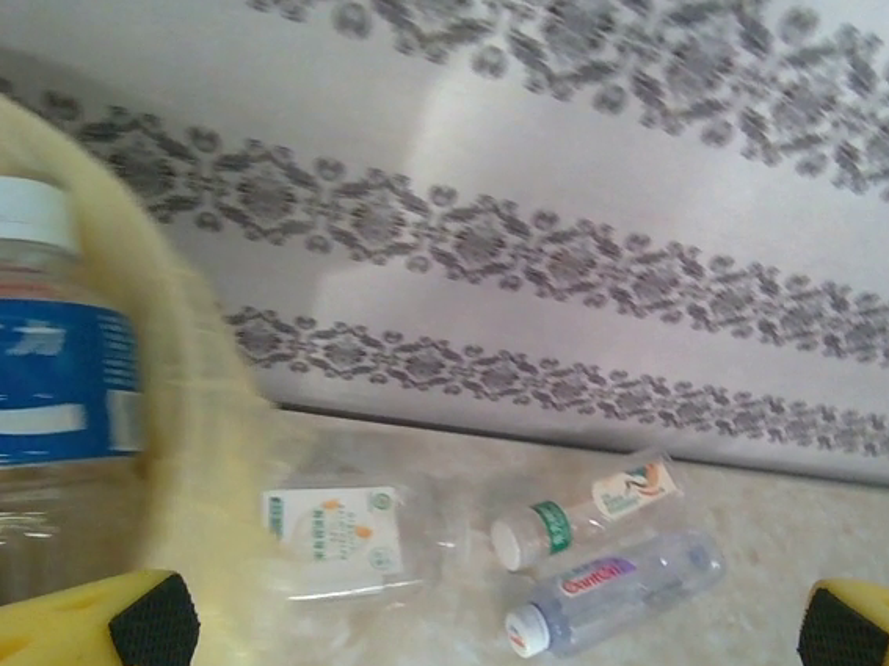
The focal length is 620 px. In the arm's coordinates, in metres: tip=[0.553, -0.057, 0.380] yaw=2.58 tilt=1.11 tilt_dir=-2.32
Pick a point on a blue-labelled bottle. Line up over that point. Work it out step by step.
Blue-labelled bottle: pixel (47, 359)
Spot straight below the gripper: below the image
Offset right in the image ≈ -0.105 m
Offset up in the image ≈ 0.078 m
Image right, in the arm's axes = (cos(yaw), sin(yaw)) = (cos(2.58), sin(2.58)) = (-0.846, 0.533)
Image up, in the arm's axes = (-sin(yaw), cos(yaw)) = (-0.533, -0.846)
Move = offset right * image right + offset up * image up = -0.105 * (-0.846, 0.533) + 0.078 * (-0.533, -0.846) = (0.047, -0.122) m
Goal = tip + move = (0.553, -0.057) + (0.047, -0.122) = (0.600, -0.179) m
Length of the move = sqrt(0.047^2 + (-0.122)^2) = 0.131 m
Lined up already (within 0.02 m)? 0.131 >= 0.02, so no
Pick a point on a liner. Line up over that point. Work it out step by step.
Liner: pixel (203, 441)
Spot straight below the gripper: below the image
Offset right in the image ≈ -0.055 m
Offset up in the image ≈ 0.049 m
Image right, in the arm's axes = (cos(yaw), sin(yaw)) = (cos(2.58), sin(2.58)) = (-0.846, 0.533)
Image up, in the arm's axes = (-sin(yaw), cos(yaw)) = (-0.533, -0.846)
Move = offset right * image right + offset up * image up = -0.055 * (-0.846, 0.533) + 0.049 * (-0.533, -0.846) = (0.020, -0.071) m
Goal = tip + move = (0.553, -0.057) + (0.020, -0.071) = (0.573, -0.128) m
Length of the move = sqrt(0.020^2 + (-0.071)^2) = 0.074 m
Lined up already (within 0.02 m)? 0.074 >= 0.02, so no
